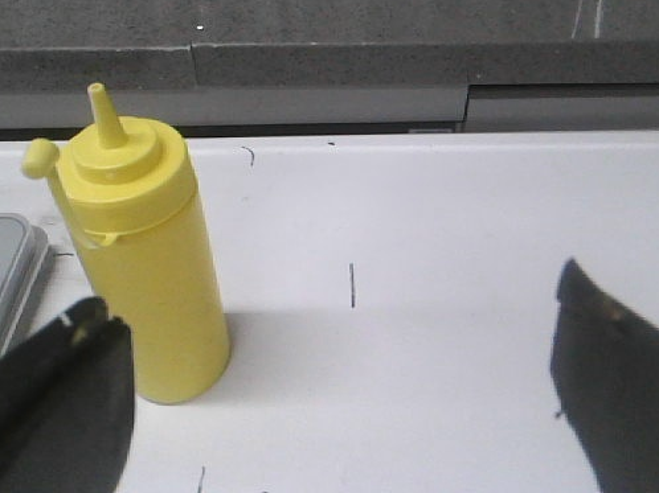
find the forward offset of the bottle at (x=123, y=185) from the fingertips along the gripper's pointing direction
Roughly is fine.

16 centimeters

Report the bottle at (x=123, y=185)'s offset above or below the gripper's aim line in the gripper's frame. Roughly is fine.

down by 4 centimeters

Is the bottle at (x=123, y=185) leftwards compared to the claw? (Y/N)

Y

